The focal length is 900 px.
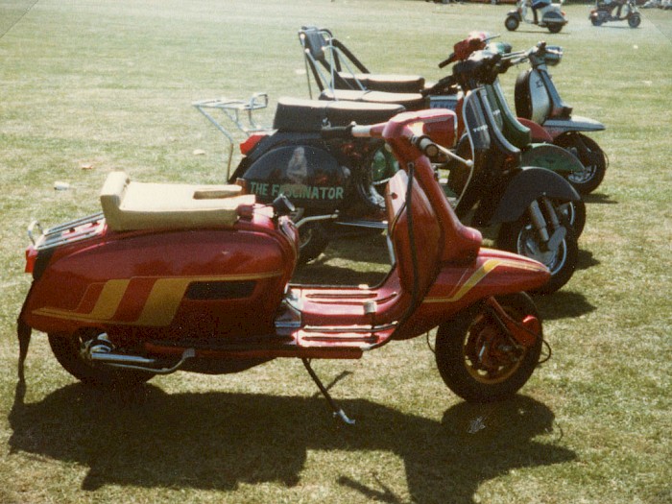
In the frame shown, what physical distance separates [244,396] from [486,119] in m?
2.31

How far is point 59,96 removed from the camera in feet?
42.4

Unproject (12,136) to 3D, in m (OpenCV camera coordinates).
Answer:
(-3.59, -1.28, 10.03)

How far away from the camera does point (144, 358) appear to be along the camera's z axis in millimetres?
3861

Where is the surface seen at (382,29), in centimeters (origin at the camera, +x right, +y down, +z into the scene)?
(139, -667, 2705)

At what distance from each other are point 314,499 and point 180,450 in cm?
66

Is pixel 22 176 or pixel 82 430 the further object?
pixel 22 176

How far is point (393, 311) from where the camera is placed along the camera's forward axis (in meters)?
4.14

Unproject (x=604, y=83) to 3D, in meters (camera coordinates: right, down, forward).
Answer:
(4.88, -3.08, 16.44)

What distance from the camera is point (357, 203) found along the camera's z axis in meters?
6.17

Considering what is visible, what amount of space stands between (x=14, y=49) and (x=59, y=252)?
1607cm

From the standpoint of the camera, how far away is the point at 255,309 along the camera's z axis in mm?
3945

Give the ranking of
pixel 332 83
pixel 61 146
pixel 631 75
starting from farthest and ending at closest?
pixel 631 75, pixel 61 146, pixel 332 83

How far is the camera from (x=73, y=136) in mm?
10227

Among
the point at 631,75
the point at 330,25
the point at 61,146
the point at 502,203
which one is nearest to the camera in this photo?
the point at 502,203

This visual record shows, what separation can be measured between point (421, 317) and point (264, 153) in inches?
90.0

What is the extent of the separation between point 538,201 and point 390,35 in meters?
20.5

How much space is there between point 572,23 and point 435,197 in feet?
104

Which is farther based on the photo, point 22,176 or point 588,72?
point 588,72

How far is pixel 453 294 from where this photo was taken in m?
3.90

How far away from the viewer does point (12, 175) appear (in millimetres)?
8266

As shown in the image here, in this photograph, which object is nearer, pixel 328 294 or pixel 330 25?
pixel 328 294

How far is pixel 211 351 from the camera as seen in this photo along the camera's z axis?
392cm
